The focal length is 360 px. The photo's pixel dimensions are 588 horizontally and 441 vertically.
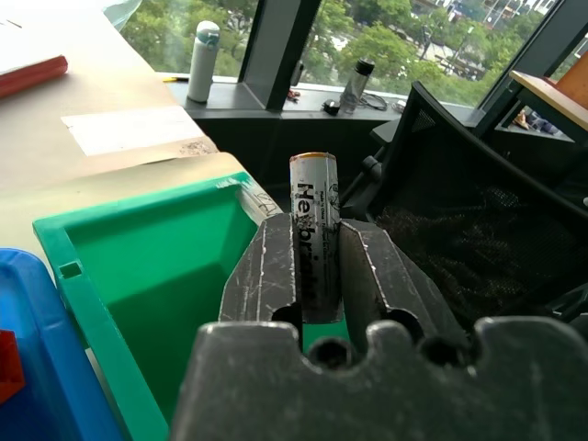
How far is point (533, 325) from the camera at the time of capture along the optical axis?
0.061 m

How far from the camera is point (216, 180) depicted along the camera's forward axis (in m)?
0.239

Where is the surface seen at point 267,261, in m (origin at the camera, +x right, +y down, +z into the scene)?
(-0.004, 0.008, 0.072)

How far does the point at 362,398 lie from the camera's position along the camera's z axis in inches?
1.95

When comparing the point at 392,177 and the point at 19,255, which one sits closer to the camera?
the point at 19,255

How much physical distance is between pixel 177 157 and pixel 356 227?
0.318 metres

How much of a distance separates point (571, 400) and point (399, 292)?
0.090 feet

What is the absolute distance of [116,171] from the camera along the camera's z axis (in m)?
0.320

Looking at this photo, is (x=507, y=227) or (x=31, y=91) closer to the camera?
(x=31, y=91)

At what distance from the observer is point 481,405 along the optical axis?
5.0 centimetres

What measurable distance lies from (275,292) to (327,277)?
3.5 centimetres

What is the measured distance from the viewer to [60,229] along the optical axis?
17.3 centimetres

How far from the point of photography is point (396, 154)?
0.876 metres

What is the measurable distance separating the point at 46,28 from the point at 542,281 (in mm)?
908

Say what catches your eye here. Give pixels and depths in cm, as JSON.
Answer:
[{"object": "white-labelled battery", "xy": [312, 185], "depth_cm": 9.9}]

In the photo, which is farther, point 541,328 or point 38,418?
point 38,418

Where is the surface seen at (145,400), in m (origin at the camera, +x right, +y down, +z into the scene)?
(-0.054, 0.068, 0.135)

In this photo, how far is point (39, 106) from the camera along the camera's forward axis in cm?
35.1
